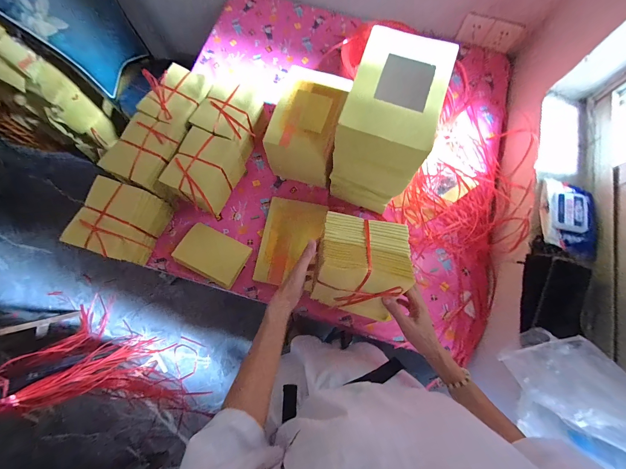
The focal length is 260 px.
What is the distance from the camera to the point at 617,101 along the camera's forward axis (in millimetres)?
625

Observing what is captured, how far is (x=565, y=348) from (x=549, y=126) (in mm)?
562

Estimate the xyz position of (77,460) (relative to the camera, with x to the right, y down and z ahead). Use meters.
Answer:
(-1.007, 0.966, 1.125)

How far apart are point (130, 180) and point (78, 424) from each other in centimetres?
129.8

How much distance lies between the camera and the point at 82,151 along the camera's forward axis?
54.34 inches

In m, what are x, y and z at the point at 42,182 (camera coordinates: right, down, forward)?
(-1.480, -0.286, 1.444)

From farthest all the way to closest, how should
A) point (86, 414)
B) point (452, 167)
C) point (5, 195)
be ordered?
point (5, 195), point (86, 414), point (452, 167)

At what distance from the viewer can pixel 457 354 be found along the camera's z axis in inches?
24.22

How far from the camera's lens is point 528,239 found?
1.857 feet

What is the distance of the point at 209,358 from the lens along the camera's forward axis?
1311mm

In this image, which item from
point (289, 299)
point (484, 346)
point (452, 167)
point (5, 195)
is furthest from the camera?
point (5, 195)

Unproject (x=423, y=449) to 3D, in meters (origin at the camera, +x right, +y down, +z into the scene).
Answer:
(0.088, 0.171, 0.210)

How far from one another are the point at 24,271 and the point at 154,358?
844 millimetres

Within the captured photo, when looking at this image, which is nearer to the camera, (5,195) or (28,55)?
(28,55)

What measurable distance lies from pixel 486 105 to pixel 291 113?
24.71 inches

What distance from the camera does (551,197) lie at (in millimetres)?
579

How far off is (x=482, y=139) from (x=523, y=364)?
644 millimetres

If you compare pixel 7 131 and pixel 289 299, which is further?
pixel 7 131

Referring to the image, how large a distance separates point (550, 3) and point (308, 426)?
1.172m

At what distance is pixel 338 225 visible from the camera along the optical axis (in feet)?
1.659

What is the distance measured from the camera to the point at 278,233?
693 mm

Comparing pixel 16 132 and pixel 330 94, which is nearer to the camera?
pixel 330 94

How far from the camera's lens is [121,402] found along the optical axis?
121.0 centimetres
